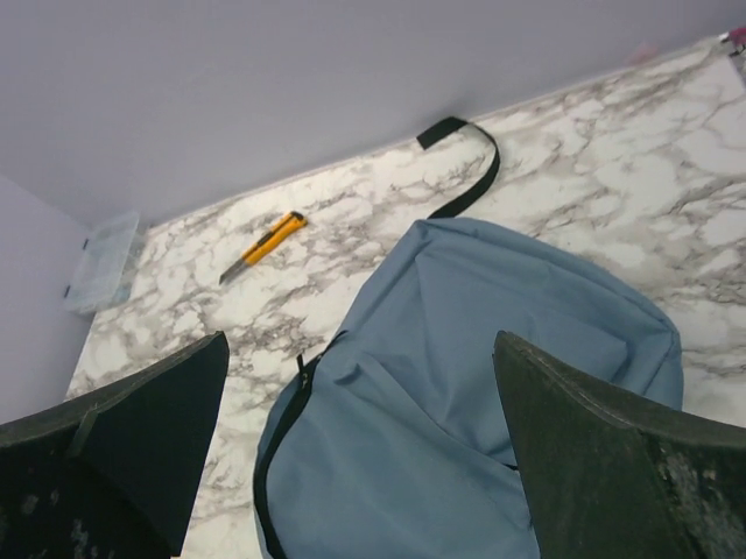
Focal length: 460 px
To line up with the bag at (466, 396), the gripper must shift right.
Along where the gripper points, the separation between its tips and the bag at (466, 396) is 101 millimeters.
